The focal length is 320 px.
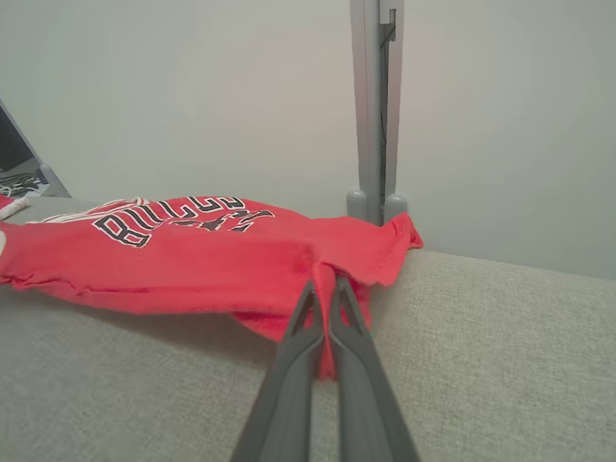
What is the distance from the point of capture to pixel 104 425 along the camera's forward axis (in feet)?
0.527

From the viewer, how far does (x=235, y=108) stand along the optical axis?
0.587 meters

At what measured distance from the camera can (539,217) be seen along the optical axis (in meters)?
0.461

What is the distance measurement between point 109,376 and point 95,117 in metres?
0.758

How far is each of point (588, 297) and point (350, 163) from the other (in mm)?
404

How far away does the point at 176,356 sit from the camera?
0.630 feet

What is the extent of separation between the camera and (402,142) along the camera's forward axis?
19.46 inches

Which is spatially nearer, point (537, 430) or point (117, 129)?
point (537, 430)

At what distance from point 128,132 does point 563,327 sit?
32.97 inches

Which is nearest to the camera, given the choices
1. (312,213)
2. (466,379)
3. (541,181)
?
(466,379)

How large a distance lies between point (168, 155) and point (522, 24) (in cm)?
66.9

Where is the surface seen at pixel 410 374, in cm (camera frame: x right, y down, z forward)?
(5.6, 7.8, 16.5)

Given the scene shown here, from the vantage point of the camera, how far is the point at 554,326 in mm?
182

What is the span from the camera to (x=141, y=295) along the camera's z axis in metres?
0.198

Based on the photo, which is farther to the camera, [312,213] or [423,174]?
[312,213]

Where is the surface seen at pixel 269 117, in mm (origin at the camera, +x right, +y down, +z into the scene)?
(-67, -197, 568)

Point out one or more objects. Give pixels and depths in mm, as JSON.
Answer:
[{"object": "grey post", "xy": [374, 128], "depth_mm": 506}]

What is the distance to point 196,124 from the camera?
642 mm
